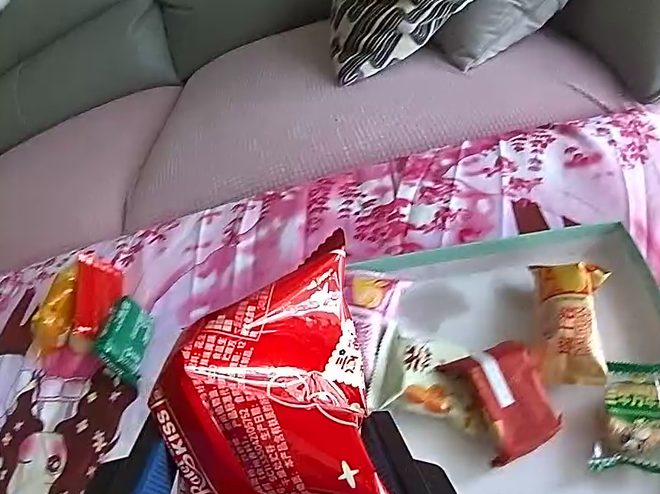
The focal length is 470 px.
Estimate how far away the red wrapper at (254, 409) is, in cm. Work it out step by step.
Real span: about 4.8 cm
Edges: (160, 428), (363, 388)
Apparent span = sqrt((363 - 160)^2 + (428 - 388)^2) = 207 px
Distance from the camera = focal length * real span / apparent span = 470 * 4.8 / 207 = 10.9 cm
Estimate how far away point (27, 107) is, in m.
1.03
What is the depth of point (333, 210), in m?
0.47
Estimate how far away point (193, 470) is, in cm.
10.2
